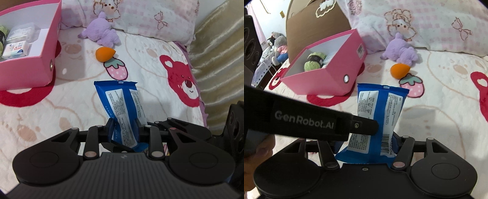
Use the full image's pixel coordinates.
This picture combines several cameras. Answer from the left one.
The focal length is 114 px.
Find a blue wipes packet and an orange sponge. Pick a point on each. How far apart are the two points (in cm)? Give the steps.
Blue wipes packet: at (120, 99), depth ≈ 16.2 cm
Orange sponge: at (104, 54), depth ≈ 27.7 cm
Offset in the image plane ≈ 11.7 cm
Depth offset = 27.7 - 16.2 = 11.5 cm
Total distance = √(offset in the image plane² + depth offset²) = √(11.7² + 11.5²) = 16.4 cm
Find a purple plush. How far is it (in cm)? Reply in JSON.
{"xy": [100, 34], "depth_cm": 28.7}
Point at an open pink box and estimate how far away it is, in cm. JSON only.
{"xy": [45, 66], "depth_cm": 15.9}
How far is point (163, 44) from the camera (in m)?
0.44
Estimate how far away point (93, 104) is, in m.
0.25
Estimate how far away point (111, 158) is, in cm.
5.7
